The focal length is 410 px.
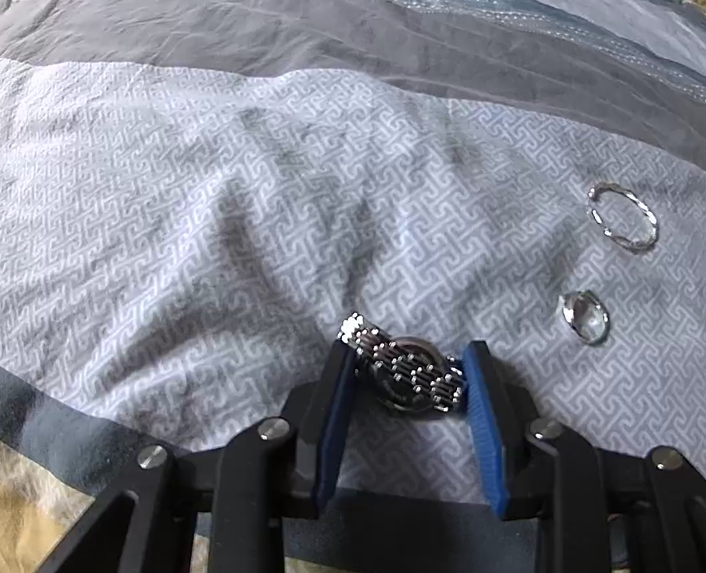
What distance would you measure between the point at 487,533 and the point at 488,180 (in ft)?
0.420

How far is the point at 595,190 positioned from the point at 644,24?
45.4cm

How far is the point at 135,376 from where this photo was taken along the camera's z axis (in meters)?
0.109

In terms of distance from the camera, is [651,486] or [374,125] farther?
[374,125]

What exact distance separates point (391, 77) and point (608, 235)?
136mm

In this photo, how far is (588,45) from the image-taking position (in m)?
0.265

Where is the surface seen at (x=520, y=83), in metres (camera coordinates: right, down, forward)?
(0.095, -0.117, 0.202)

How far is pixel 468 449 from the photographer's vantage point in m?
0.107

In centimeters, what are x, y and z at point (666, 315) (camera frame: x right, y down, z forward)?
(12.2, 1.5, 12.7)

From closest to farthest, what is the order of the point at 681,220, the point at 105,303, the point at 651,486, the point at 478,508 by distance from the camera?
the point at 651,486 < the point at 478,508 < the point at 105,303 < the point at 681,220

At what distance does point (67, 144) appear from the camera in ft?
0.522

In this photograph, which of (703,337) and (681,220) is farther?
(681,220)

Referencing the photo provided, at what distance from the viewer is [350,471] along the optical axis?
10.4cm

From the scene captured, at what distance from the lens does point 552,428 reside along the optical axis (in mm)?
77

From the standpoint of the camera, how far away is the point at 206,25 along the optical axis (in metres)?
0.229

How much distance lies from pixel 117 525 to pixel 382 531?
6.7 centimetres

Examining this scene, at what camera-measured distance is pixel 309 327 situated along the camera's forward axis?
122mm

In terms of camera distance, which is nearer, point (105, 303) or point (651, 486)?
point (651, 486)

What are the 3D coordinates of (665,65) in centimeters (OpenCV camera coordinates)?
(31.6, -22.3, 28.4)

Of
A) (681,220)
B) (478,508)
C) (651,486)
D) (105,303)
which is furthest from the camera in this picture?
(681,220)

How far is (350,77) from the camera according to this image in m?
0.180

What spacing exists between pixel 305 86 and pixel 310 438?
16.3cm

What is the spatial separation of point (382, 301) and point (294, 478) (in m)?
0.067
